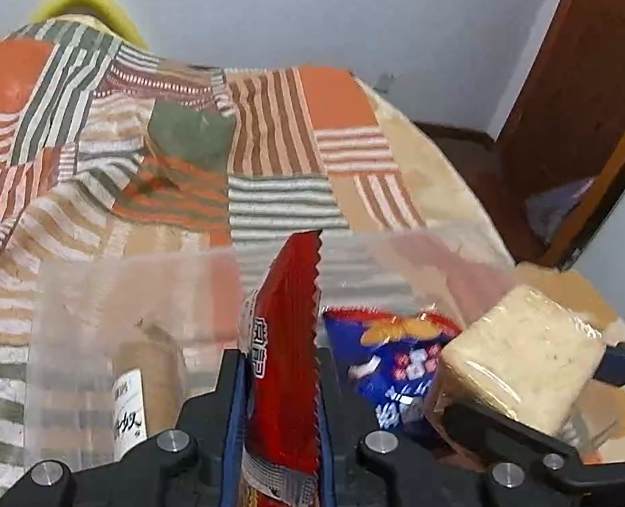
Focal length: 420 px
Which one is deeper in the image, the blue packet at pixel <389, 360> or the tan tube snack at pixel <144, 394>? blue packet
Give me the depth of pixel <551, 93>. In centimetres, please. 179.5
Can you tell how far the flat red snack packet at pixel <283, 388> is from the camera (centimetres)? 8.9
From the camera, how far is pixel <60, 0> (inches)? 39.1
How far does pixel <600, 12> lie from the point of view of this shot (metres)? 1.408
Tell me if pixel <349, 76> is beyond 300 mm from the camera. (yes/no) yes
